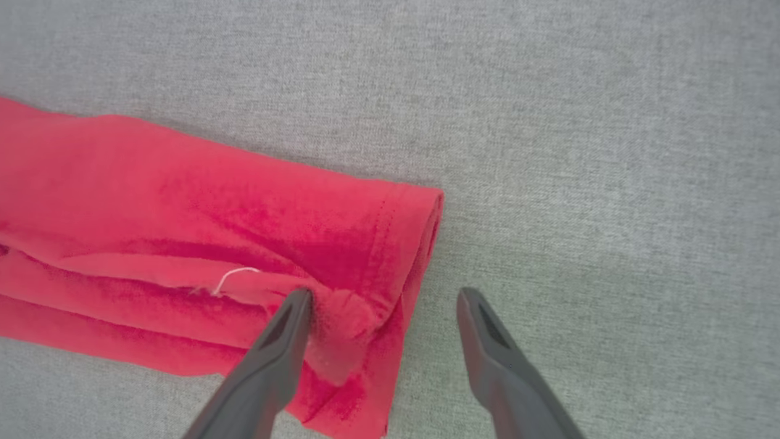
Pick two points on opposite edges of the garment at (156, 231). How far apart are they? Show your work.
Actual size ≈ 11.1 cm
Opposite edges: (126, 361), (180, 133)
Size in pixels = √((180 - 126)² + (361 - 133)²) = 234 px
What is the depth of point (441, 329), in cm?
15.1
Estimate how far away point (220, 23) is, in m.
0.179
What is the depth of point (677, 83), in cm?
14.1
